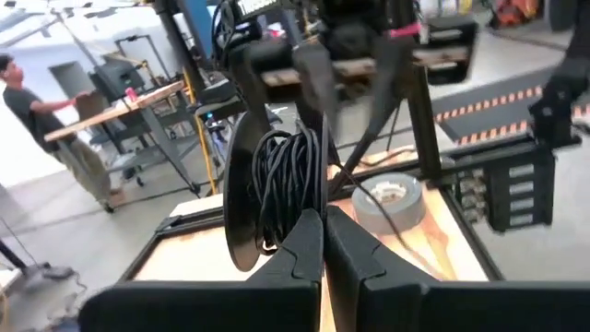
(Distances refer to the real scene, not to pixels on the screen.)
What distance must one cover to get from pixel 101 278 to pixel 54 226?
1.887 metres

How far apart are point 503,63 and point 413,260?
3469mm

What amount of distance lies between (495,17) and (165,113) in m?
4.514

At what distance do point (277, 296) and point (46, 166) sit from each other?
6.354 m

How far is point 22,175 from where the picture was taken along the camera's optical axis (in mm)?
4773

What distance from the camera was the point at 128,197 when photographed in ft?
11.401

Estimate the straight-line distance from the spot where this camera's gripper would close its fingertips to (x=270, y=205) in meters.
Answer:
0.024

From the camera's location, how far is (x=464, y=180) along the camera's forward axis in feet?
2.131

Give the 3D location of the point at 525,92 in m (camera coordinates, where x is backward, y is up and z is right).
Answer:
(-2.350, 0.604, 1.818)

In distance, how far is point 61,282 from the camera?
2316 mm

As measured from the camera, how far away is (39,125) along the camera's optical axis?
2802mm

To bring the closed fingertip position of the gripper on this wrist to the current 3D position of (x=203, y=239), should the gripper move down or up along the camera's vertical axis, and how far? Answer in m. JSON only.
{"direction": "down", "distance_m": 0.161}

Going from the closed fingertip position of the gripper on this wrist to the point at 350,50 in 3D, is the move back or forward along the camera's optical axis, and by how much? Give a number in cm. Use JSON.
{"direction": "forward", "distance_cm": 13.8}

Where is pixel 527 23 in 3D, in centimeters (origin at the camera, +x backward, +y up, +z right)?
(-389.7, 191.4, 303.9)

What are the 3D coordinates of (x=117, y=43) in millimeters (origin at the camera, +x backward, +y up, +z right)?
(-4085, 1725, -2485)

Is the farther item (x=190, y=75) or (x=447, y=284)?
(x=190, y=75)

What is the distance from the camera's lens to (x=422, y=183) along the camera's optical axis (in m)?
0.651

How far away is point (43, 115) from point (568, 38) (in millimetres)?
5311

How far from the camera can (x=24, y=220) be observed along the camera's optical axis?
396.7cm

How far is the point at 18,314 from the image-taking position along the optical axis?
2117 mm

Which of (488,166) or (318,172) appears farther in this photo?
(488,166)

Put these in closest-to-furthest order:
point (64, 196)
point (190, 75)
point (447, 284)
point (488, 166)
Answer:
1. point (447, 284)
2. point (488, 166)
3. point (190, 75)
4. point (64, 196)

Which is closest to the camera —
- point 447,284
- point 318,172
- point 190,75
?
point 447,284

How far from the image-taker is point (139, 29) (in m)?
4.492

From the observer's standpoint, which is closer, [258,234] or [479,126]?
[258,234]

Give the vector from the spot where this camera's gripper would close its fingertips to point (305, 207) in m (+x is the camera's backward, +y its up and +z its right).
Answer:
(-0.002, 0.005, -0.007)

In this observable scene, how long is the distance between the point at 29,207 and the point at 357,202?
5.583 meters
